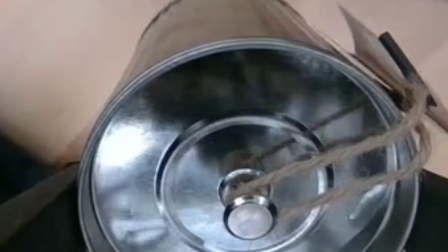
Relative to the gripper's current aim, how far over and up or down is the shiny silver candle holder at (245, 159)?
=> Move 0.2 centimeters left and 1.5 centimeters up to align with the shiny silver candle holder at (245, 159).
